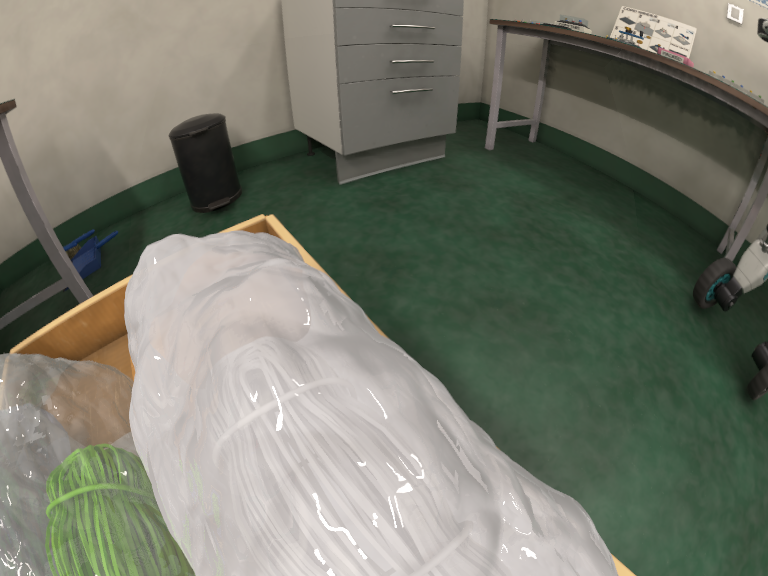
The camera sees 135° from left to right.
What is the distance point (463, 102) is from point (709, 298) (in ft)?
6.50

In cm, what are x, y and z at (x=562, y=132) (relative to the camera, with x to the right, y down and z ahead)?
(112.6, -98.1, 168.2)

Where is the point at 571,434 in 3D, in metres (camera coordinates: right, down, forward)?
(0.388, 0.303, 0.551)

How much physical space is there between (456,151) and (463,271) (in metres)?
1.01

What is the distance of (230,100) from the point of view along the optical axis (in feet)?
4.16

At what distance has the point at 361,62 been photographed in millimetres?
976

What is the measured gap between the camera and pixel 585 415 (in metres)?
0.58

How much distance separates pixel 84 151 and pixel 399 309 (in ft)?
5.16

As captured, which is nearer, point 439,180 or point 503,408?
point 503,408

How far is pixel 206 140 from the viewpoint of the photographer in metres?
1.03

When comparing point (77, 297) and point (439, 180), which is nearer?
point (77, 297)

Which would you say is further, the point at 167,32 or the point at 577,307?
the point at 167,32

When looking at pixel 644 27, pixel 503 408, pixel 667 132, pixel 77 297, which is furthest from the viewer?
pixel 667 132

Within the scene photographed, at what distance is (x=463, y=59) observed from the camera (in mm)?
1805

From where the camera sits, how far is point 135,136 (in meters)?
1.08

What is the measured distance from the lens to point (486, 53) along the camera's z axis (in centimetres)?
183.8

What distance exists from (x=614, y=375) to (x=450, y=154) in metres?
1.34

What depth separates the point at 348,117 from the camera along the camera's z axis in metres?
1.10

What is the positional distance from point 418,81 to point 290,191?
709 mm

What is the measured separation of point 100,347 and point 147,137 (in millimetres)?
1354

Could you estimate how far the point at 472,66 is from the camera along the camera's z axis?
187.7 centimetres

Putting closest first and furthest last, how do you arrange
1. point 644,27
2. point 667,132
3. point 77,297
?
point 77,297 → point 644,27 → point 667,132

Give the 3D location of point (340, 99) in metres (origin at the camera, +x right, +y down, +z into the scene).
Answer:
(-0.157, -0.679, 1.034)
